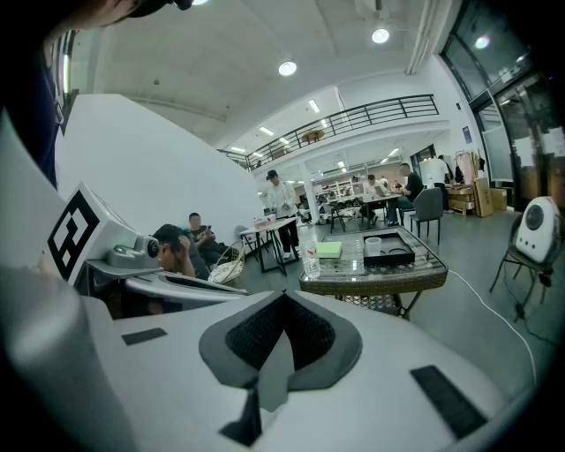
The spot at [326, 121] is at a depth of 3967 mm.
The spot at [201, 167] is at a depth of 2276 mm.
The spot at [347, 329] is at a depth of 51 mm.
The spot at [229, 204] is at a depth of 2817 mm.
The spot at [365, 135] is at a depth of 3294 mm.
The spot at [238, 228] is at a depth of 2886 mm.
